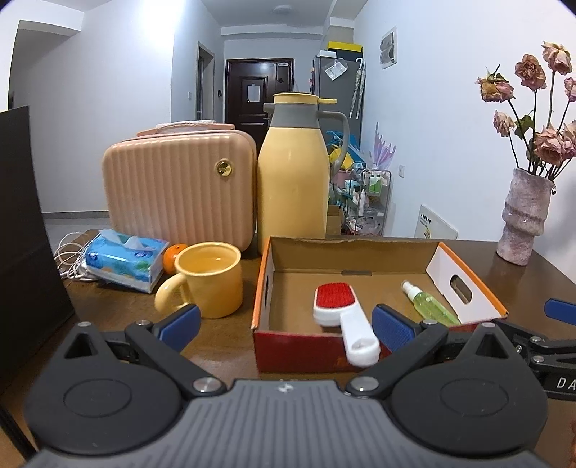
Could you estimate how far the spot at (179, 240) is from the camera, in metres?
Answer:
0.49
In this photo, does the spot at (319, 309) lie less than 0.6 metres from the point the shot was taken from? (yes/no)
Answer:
Yes
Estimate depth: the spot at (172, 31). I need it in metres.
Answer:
1.88
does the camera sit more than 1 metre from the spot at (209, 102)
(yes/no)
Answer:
Yes
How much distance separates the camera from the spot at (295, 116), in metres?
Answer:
0.43
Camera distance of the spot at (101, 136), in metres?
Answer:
2.28
